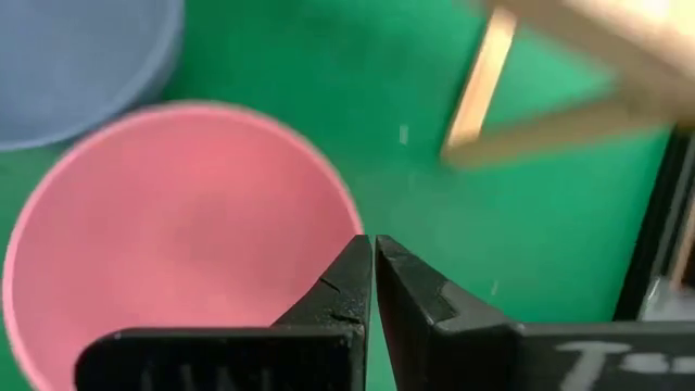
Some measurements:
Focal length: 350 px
What's the camera's distance to the shelf leg at <482, 76>?
A: 0.253 m
B: 0.120 m
C: 0.533 m
A
What's the camera's distance to the spot at <225, 138>?
A: 0.187 m
B: 0.333 m
A
What's the camera's distance to the blue bowl at <76, 66>?
A: 1.017 m
B: 0.475 m
C: 2.176 m
D: 0.222 m
D
What's the camera's distance to the spot at <242, 278>?
A: 0.231 m
B: 0.059 m
C: 0.117 m
D: 0.459 m
A
What's the camera's distance to the spot at <128, 171>?
A: 0.309 m
B: 0.183 m
B
